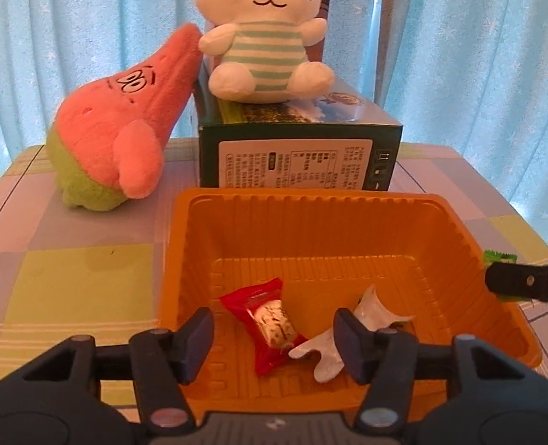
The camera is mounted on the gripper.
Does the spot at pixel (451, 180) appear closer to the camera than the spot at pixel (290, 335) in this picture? no
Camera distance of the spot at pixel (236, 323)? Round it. Somewhere near 29 cm.
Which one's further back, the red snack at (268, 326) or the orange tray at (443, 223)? The farther one is the orange tray.
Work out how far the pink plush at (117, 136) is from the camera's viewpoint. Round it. Maybe 33 cm.
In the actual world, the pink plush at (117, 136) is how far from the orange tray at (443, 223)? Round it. I'd say 34 cm.
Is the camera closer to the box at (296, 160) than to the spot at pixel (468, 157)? yes
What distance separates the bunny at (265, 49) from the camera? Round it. Its depth is about 29 cm.
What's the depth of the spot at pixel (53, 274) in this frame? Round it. Around 30 cm.
